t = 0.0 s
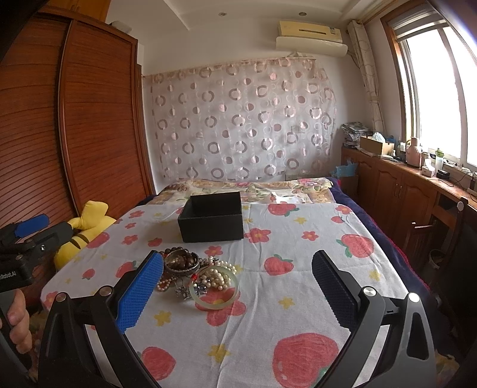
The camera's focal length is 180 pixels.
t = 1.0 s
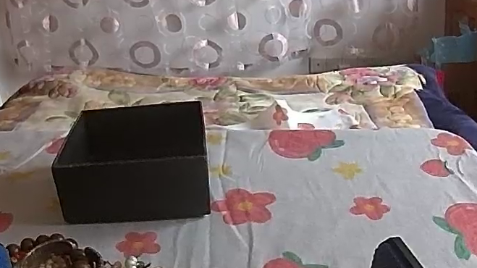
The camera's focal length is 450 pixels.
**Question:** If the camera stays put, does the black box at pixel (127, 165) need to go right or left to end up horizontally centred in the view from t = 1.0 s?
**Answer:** Right

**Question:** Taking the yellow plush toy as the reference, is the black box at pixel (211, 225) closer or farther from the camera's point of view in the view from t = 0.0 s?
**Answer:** Closer

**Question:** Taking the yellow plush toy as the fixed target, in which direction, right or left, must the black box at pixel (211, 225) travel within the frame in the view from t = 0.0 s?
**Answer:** Left

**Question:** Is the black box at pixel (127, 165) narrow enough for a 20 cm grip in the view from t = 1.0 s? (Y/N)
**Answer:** Y

